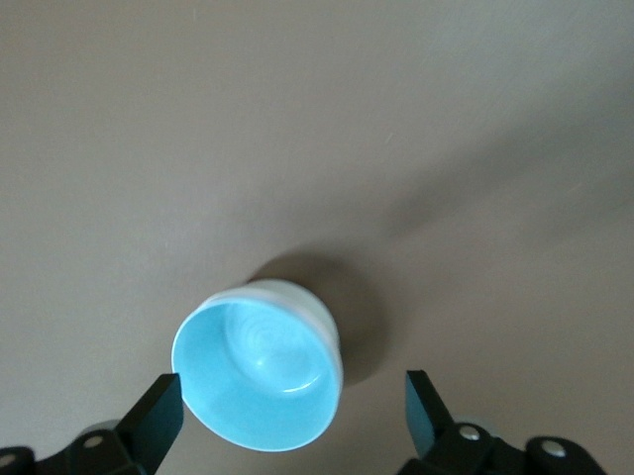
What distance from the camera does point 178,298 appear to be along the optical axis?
1.042ft

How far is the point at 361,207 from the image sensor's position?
0.27 metres

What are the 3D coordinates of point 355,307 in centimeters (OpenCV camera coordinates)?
(2.7, 5.2, 29.0)

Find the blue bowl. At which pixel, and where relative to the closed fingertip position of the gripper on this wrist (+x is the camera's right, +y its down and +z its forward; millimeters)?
(259,381), offset (-36, 50, 132)

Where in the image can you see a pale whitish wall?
(297, 294)

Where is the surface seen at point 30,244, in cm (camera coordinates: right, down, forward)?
(-26.0, 0.5, 34.2)

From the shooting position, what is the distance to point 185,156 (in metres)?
0.28

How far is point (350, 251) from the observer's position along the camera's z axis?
0.916ft

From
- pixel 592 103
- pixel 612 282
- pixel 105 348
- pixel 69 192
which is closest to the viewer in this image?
pixel 592 103

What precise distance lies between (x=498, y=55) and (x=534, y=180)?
7.8 centimetres

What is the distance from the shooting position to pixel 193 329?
25.8 cm

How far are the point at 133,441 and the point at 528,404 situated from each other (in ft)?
0.90

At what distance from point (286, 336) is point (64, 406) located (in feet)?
0.91

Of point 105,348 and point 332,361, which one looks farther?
point 105,348

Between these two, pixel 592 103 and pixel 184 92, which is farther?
pixel 184 92

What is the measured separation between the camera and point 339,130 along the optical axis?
256 millimetres

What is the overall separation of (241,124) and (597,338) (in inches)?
11.14

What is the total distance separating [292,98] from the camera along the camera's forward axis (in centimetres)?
25.8

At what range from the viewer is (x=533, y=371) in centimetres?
27.1
